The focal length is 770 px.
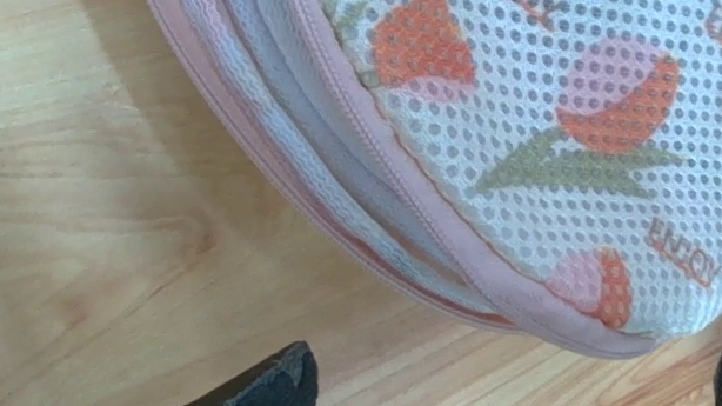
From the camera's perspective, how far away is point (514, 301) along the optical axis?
13.4 centimetres

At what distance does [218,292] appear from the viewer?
173 millimetres

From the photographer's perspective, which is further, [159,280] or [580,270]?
[159,280]

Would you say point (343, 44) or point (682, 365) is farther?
point (682, 365)

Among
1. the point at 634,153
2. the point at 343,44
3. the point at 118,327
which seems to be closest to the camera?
the point at 343,44

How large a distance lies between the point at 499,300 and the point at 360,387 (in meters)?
0.07

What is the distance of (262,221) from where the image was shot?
0.575 feet

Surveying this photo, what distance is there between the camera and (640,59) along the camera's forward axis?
0.14m

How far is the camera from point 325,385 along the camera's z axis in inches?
7.29

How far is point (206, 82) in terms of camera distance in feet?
0.44

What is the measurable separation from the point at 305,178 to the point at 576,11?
0.06 m

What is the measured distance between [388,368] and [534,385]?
47 millimetres

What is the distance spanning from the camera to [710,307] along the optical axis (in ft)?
0.49

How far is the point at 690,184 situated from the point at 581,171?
0.089ft

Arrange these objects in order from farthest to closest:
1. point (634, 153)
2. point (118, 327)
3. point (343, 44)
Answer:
point (118, 327) → point (634, 153) → point (343, 44)

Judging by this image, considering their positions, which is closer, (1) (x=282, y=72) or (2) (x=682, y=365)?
(1) (x=282, y=72)

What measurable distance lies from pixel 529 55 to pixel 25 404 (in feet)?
0.39

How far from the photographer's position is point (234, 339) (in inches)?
6.92

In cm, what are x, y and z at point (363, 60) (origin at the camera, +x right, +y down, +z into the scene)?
(0.1, -2.1, 11.8)

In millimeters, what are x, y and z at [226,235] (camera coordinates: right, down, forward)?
(-28, 7, 173)

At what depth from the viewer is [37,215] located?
159 mm

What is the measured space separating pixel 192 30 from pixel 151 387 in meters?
0.08

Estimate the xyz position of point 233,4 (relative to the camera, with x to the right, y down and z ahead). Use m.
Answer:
(-0.018, -0.029, 0.121)
